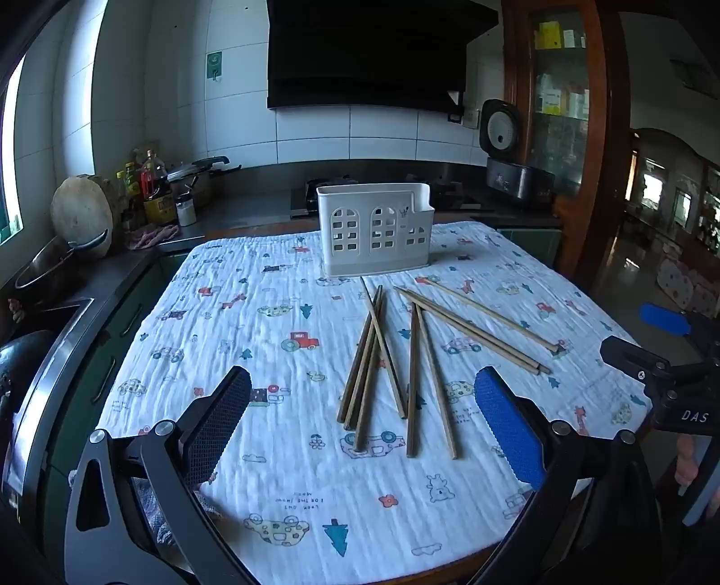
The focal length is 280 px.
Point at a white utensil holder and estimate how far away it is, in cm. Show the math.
Pixel: (375, 234)
Edges: (320, 232), (431, 225)
Apparent size = √((431 - 320)² + (232 - 225)²) = 111 px
True size ≈ 18.8 cm
Depth = focal length × true size / apparent size = 280 × 18.8 / 111 = 47.4 cm
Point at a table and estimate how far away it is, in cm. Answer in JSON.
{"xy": [270, 495], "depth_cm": 16.9}
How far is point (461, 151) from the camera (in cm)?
125.7
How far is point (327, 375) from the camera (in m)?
0.286
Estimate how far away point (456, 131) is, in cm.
119.2
